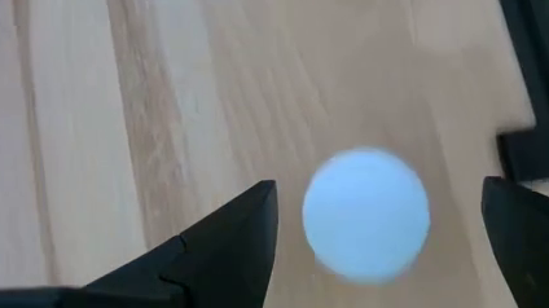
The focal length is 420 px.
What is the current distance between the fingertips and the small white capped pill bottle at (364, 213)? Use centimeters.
0.8
